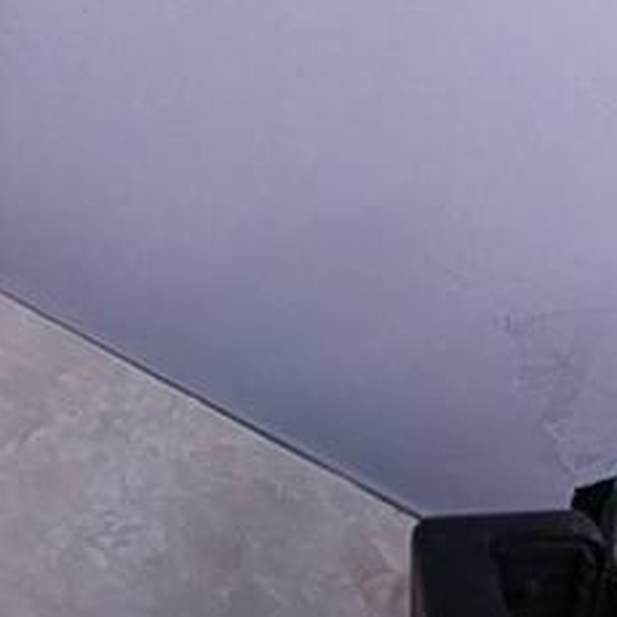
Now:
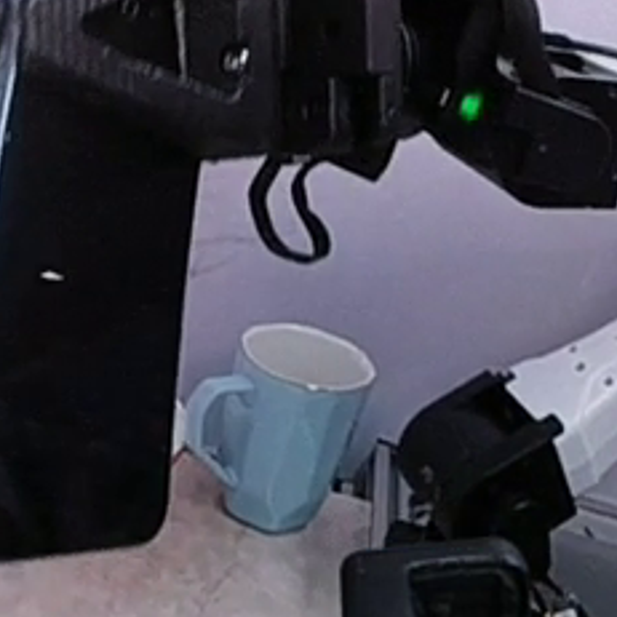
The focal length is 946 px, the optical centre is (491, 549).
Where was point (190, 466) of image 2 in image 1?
out of view
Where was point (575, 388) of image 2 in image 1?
out of view
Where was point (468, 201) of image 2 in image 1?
out of view
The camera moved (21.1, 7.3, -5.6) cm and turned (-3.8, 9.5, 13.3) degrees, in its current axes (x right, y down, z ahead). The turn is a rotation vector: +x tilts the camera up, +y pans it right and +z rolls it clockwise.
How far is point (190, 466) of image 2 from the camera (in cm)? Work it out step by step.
In image 1: out of view, so can't triangulate
Estimated depth ≈ 60.6 cm
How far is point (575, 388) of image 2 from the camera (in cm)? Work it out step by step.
In image 1: out of view, so can't triangulate
Estimated depth ≈ 46.8 cm
